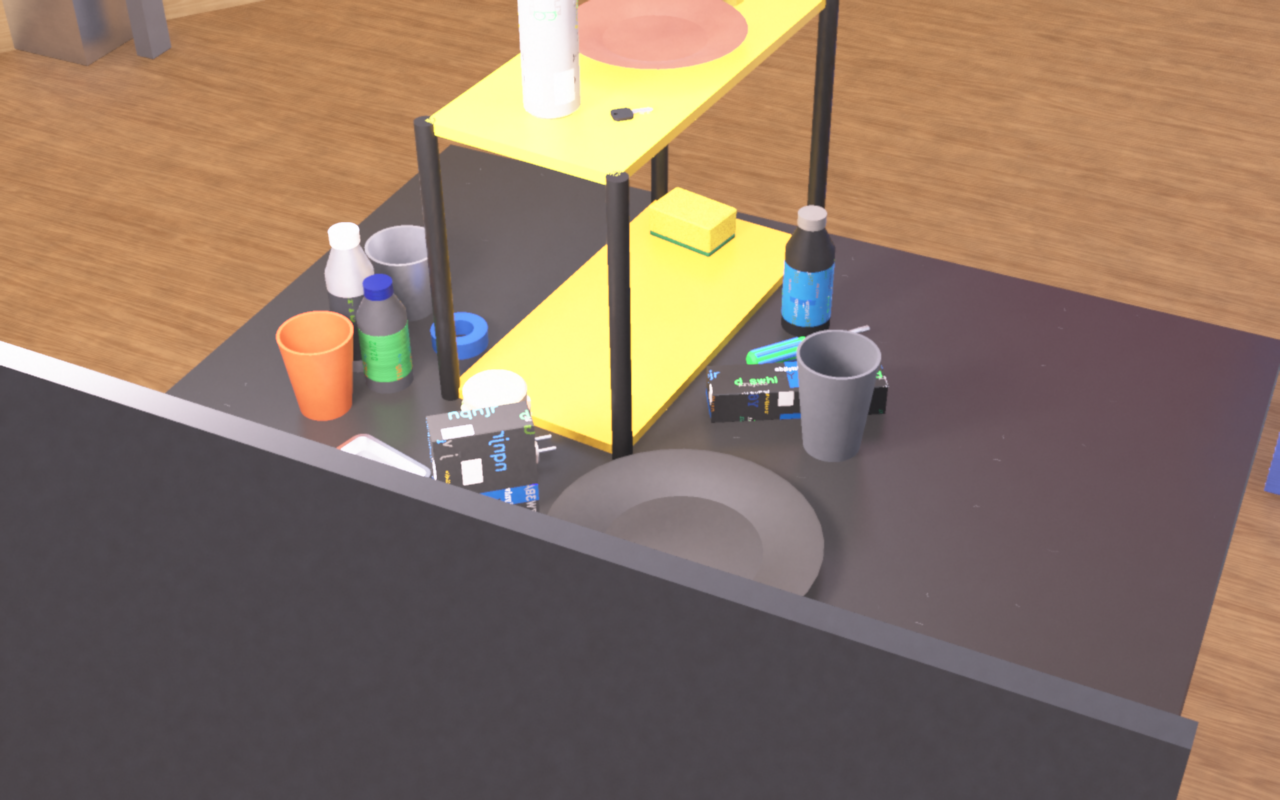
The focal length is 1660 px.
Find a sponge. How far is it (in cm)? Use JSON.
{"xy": [692, 222], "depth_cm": 189.5}
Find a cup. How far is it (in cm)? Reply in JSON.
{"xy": [835, 397], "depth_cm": 157.4}
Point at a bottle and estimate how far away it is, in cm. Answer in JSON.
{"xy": [384, 337], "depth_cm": 168.5}
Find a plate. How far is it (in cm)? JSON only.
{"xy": [659, 32], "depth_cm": 166.6}
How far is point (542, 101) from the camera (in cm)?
151.7
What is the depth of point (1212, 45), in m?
4.088
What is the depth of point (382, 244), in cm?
183.2
